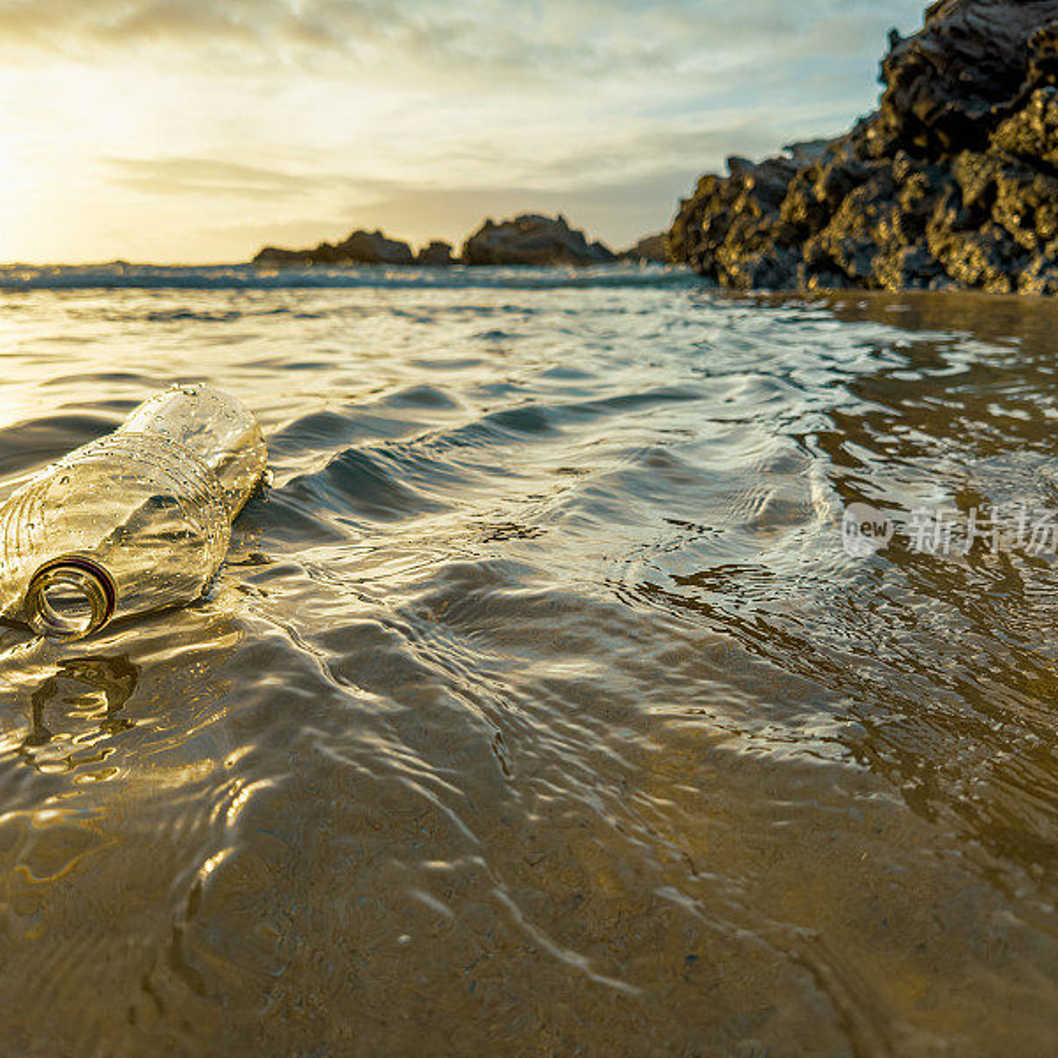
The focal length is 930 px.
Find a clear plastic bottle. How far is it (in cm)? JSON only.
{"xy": [129, 515], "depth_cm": 33.1}
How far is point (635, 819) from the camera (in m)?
0.217
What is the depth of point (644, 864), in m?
0.205
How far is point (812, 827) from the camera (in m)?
0.213
